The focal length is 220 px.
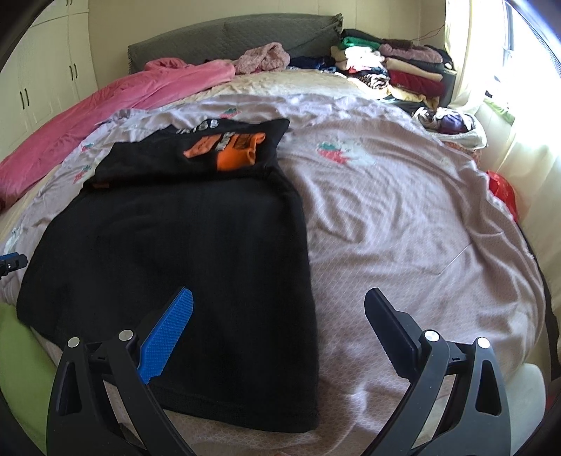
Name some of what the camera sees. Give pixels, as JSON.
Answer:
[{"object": "pink duvet", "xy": [105, 108]}]

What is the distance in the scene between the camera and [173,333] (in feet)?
0.269

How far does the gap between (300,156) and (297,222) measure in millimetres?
147

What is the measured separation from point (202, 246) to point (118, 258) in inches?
3.94

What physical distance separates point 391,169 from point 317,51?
189.8cm

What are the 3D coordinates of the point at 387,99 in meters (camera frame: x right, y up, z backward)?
(0.790, 0.954, -1.205)

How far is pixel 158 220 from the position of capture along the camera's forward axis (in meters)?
0.211

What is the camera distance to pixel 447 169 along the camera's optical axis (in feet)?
0.939

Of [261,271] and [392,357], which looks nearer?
[392,357]

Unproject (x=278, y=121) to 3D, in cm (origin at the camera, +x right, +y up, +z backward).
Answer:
(0.0, 19.3, -34.9)

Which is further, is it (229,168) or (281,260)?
(229,168)

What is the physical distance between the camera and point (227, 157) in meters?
0.274

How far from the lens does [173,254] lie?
0.591ft

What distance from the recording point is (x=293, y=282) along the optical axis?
0.160 meters

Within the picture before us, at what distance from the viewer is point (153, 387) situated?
0.107m

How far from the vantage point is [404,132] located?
35.2 cm

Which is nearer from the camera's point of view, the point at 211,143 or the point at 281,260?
the point at 281,260

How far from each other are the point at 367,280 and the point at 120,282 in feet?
0.741
